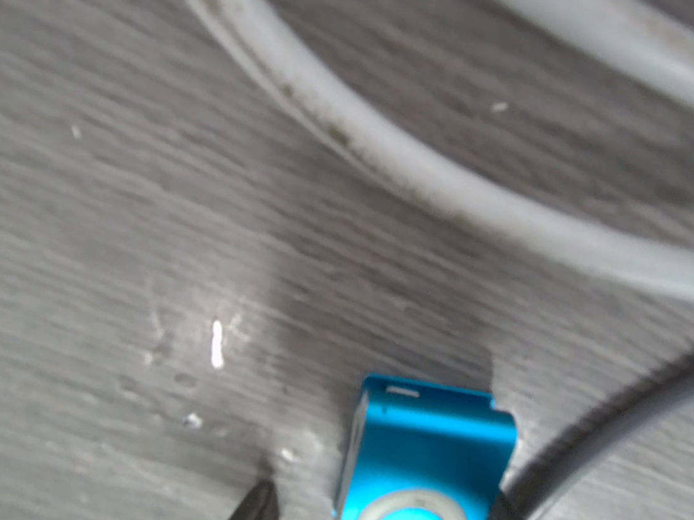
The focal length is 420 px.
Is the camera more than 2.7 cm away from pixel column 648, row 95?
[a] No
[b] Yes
[b]
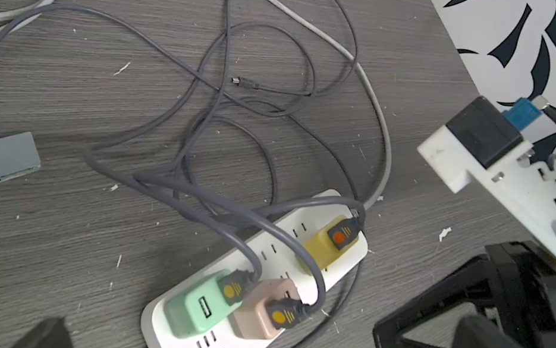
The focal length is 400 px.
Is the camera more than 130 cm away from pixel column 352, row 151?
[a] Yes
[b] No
[b]
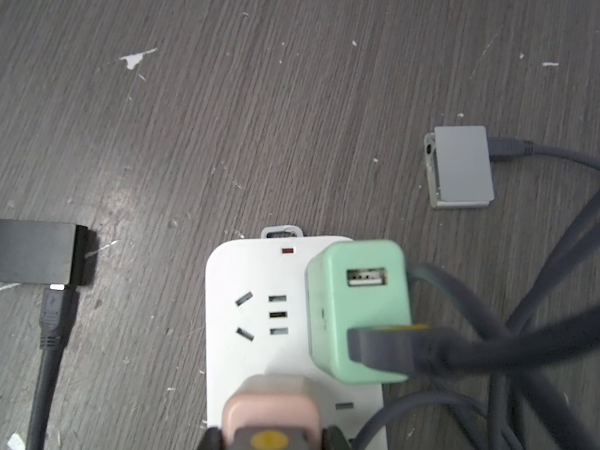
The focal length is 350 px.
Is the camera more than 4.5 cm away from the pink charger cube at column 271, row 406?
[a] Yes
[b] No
[a]
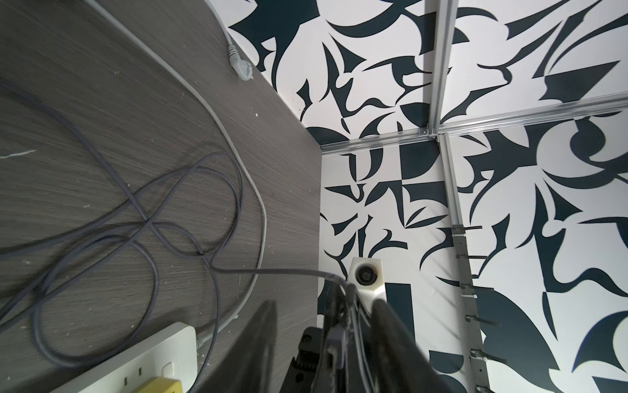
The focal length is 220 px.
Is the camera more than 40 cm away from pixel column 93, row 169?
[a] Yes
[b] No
[b]
